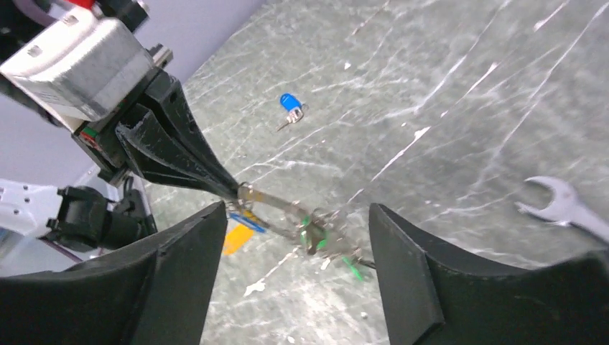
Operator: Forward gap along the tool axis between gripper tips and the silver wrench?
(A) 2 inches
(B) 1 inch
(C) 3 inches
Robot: C
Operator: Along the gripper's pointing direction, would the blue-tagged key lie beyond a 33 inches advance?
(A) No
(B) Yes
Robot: A
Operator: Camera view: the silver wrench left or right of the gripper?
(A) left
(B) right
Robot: B
